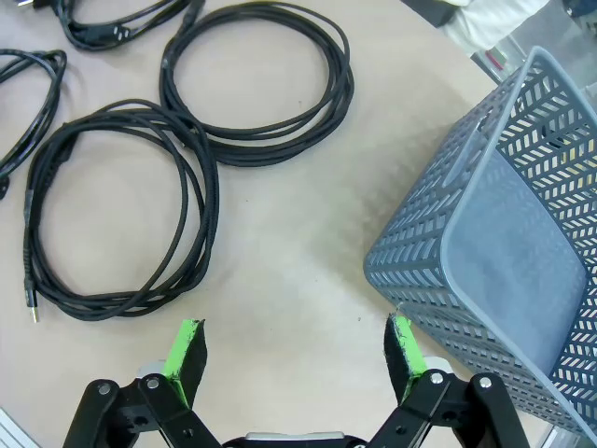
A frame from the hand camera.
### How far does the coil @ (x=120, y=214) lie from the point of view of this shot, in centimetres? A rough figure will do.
approx. 24 cm

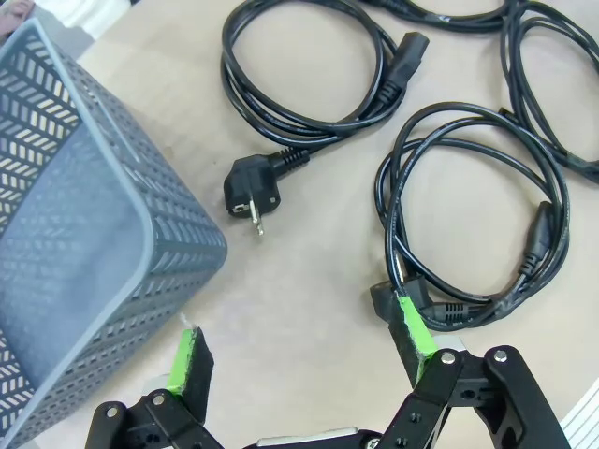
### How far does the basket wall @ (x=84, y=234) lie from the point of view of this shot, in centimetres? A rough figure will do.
approx. 26 cm

